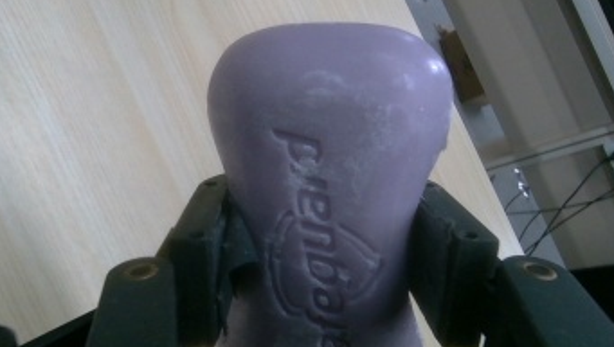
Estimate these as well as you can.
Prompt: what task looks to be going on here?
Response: picking up a bar of soap

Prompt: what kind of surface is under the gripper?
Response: It's a light wood-grain tabletop.

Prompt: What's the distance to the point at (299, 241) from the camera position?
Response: About 7.5 centimeters

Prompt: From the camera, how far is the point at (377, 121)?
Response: About 6.9 centimeters

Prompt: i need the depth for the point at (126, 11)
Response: About 22.6 centimeters

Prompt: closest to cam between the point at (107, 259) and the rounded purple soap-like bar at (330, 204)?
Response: The rounded purple soap-like bar at (330, 204)

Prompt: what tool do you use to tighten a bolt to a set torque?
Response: a torque wrench

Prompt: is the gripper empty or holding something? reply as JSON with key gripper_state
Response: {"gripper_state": "holding"}

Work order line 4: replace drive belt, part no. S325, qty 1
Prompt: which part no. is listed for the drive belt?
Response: The drive belt is part no. S325.

